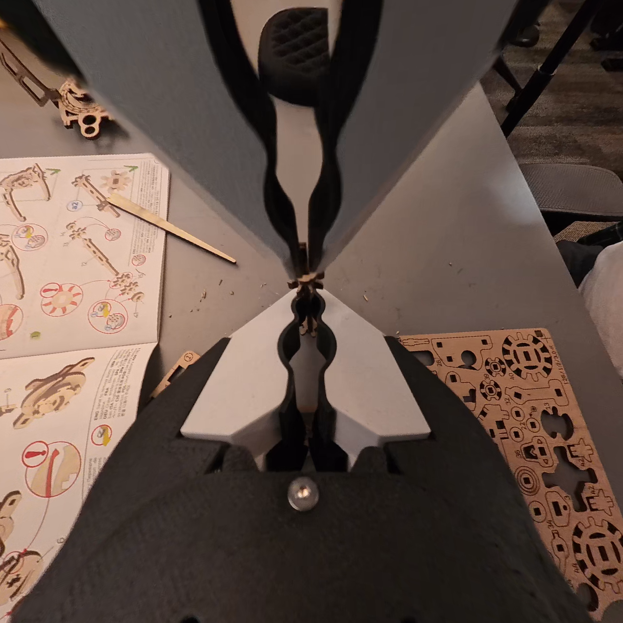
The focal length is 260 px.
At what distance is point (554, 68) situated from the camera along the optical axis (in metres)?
0.487

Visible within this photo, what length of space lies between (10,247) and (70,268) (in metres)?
0.043

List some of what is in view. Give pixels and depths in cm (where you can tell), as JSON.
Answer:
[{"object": "laser-cut plywood sheet", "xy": [505, 421], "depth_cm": 14.9}, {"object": "half-built wooden model", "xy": [77, 107], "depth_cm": 20.0}, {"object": "open instruction booklet", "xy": [84, 252], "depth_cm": 17.0}, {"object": "plain grey table", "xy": [421, 236], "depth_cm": 19.6}, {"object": "small wooden gear", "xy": [306, 280]}, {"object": "bench", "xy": [421, 269], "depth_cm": 18.5}]

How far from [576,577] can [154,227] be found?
1.000 feet

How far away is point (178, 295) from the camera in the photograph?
0.545ft

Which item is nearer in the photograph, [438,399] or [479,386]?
[438,399]

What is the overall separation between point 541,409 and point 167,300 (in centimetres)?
23.4

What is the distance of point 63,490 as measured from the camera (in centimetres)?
11.4

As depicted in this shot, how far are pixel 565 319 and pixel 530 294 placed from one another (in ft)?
0.086

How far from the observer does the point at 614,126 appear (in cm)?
140.2

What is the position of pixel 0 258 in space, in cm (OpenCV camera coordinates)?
(-19.6, -3.3, 16.5)

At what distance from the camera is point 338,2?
22.0 cm

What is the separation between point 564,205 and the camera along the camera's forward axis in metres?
0.362

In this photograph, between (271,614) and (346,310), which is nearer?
(271,614)

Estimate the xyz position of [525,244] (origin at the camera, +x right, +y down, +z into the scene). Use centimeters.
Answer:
(16.3, -5.1, 19.9)

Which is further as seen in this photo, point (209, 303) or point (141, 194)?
point (141, 194)

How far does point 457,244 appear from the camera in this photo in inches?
7.67

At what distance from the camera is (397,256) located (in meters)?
0.188
